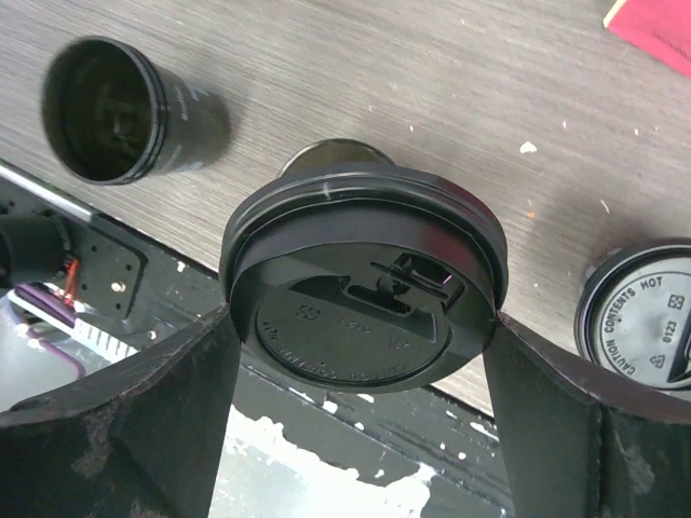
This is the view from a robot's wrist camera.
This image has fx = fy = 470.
Between the surface at (x=370, y=249) and the surface at (x=43, y=277), the nearer to the camera turns out to be the surface at (x=370, y=249).
The segment joining the surface at (x=391, y=477) and the surface at (x=598, y=89) has a length of 332 millimeters.
The range from the camera to the surface at (x=370, y=480) is 390 millimeters.
From the viewpoint of this photo, the surface at (x=598, y=89) is 297 millimeters away.
